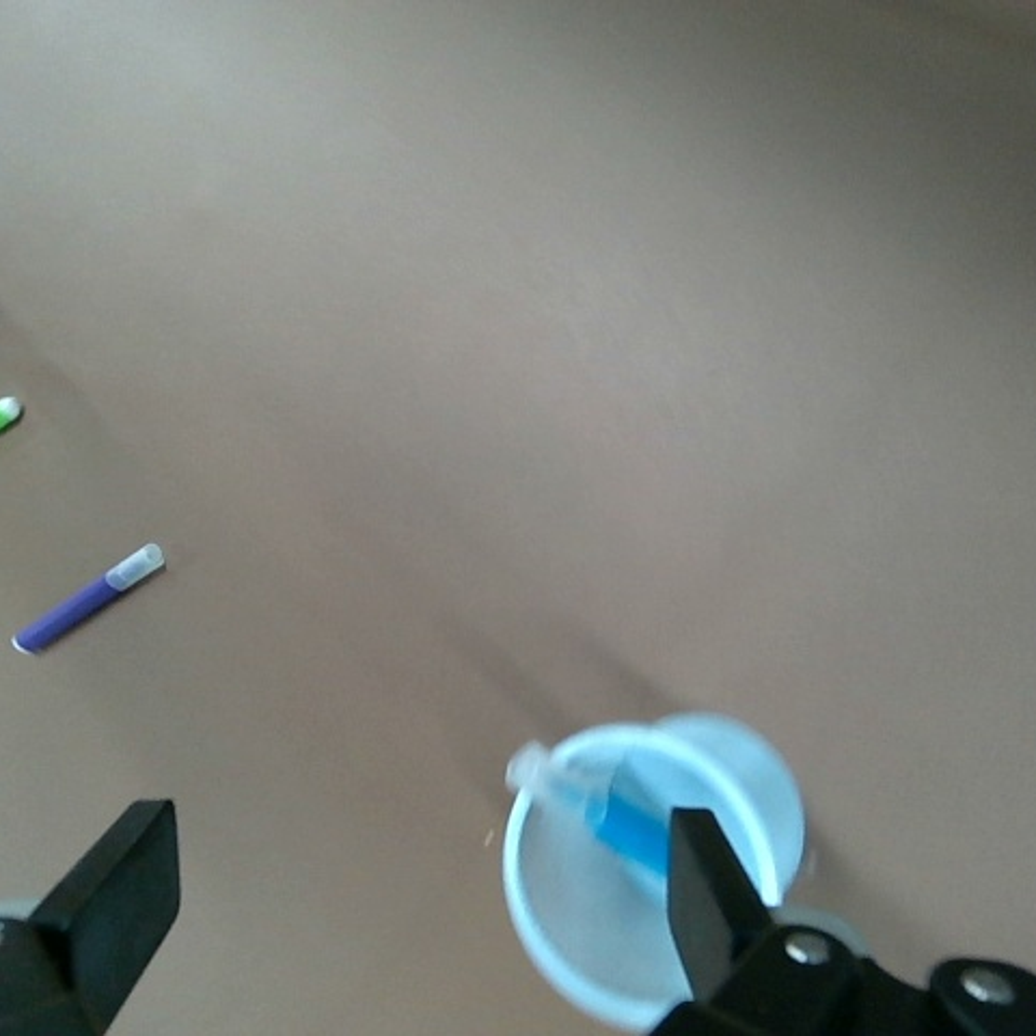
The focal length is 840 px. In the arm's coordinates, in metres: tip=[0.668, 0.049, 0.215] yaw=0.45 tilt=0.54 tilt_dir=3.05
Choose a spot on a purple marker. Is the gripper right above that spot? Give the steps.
Purple marker: pixel (147, 560)
Going straight down, the gripper lands at: (624, 752)
Error right in the picture: about -0.319 m
Error up in the picture: about 0.090 m
Picture right, in the arm's axes = (cos(yaw), sin(yaw)) = (cos(0.45), sin(0.45)) = (0.900, 0.435)
Picture up, in the arm's axes = (-sin(yaw), cos(yaw)) = (-0.435, 0.900)
Move = error right * picture right + error up * picture up = -0.319 * (0.900, 0.435) + 0.090 * (-0.435, 0.900) = (-0.326, -0.058) m
New position = tip + move = (0.668, 0.049) + (-0.326, -0.058) = (0.342, -0.009) m
Length of the move = sqrt((-0.326)^2 + (-0.058)^2) = 0.331 m
Lined up (within 0.02 m)? 0.331 >= 0.02, so no
